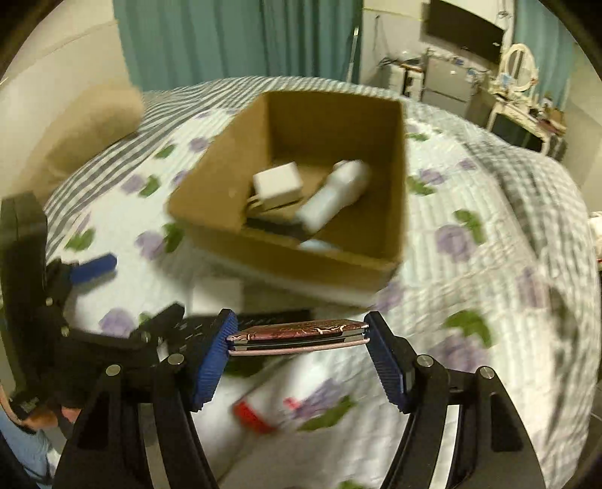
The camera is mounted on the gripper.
Query: Could you estimate how far the flat pink patterned case at x=297, y=333 is from the camera? Reply in plain English.
Result: The camera is 3.8 inches from the flat pink patterned case at x=297, y=333.
Query: Answer this for the image: the spot at x=362, y=337 closer to the camera than the red cap at x=252, y=417? Write 1 for yes and 0 for no.
Result: 1
Query: Report the depth value at the cardboard box at x=301, y=259. Reply in plain English.
Result: Roughly 5.8 inches.
Query: farther from camera: the spot at x=201, y=258 or the spot at x=324, y=143? Reply in plain English.
Result: The spot at x=324, y=143, by depth.
